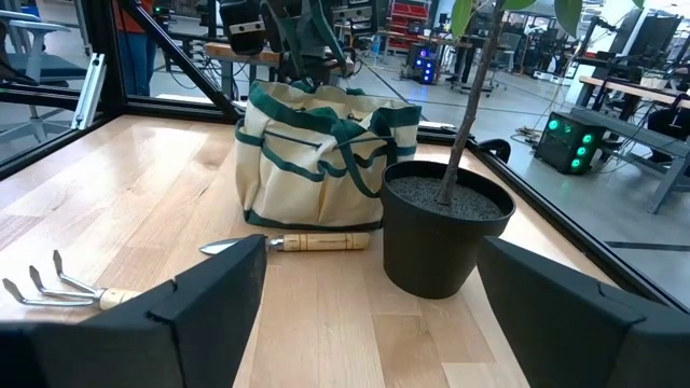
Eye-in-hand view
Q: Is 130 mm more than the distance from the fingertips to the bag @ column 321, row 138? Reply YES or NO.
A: NO
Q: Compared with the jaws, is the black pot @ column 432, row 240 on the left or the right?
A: right
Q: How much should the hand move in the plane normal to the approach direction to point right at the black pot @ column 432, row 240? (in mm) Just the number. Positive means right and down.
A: 62, 81
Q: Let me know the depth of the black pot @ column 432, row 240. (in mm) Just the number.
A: 286
